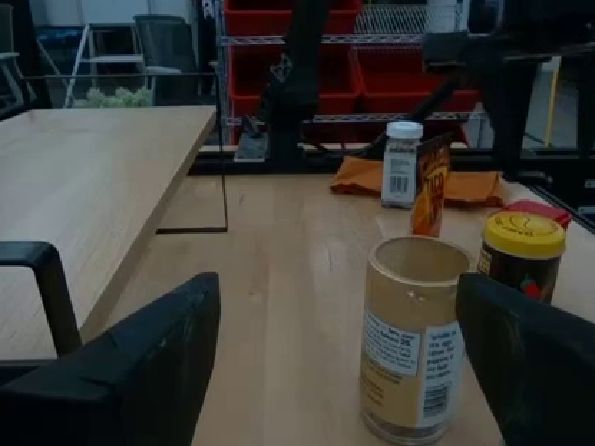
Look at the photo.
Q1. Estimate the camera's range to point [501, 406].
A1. 89 mm

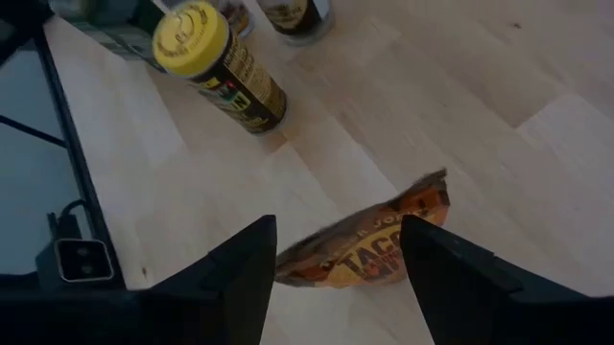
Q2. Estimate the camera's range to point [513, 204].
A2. 199 mm

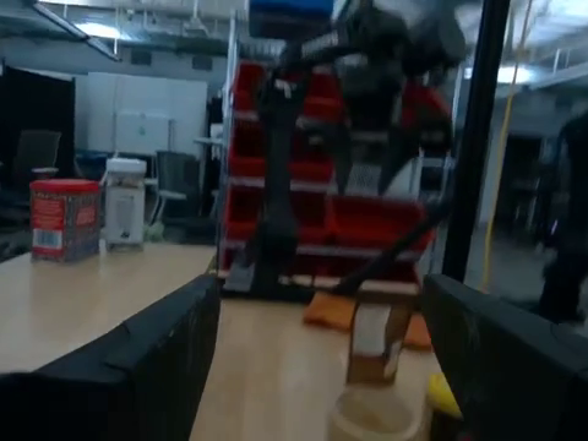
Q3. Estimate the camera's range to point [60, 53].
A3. 4477 mm

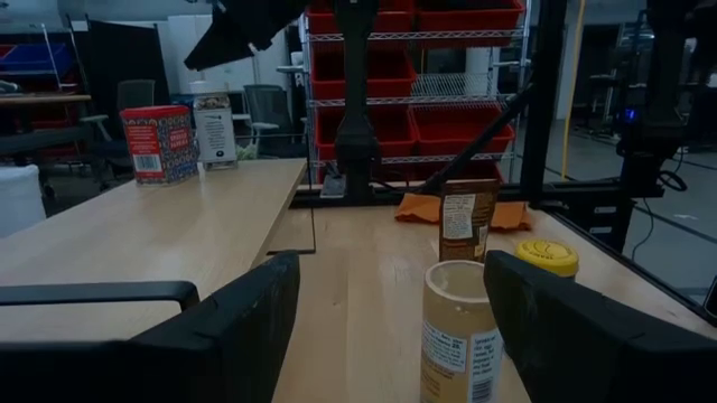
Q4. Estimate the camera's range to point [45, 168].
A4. 3510 mm

